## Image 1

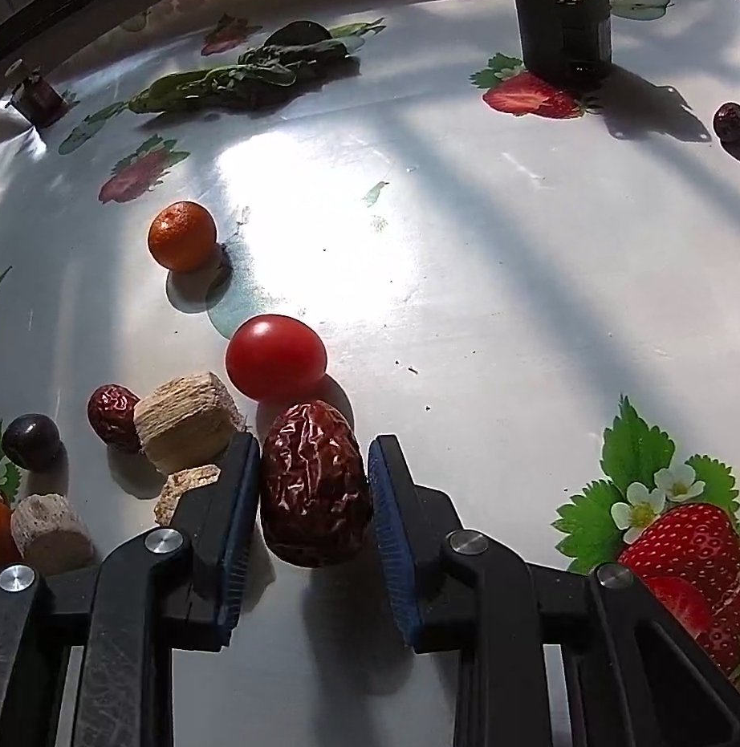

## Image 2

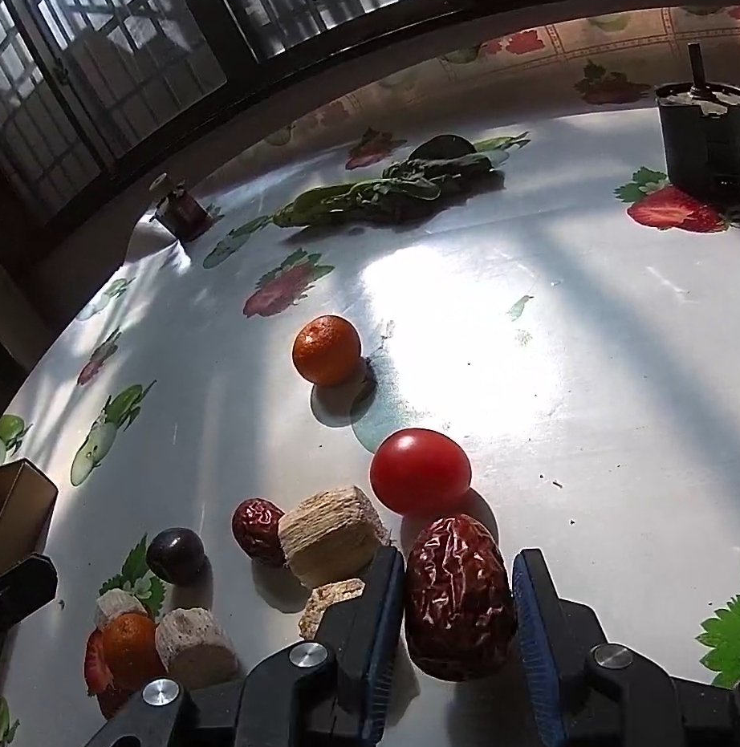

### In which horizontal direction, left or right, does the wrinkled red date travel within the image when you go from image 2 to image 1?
left

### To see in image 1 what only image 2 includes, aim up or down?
up

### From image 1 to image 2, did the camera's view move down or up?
up

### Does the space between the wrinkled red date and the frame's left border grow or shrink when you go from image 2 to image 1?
shrink

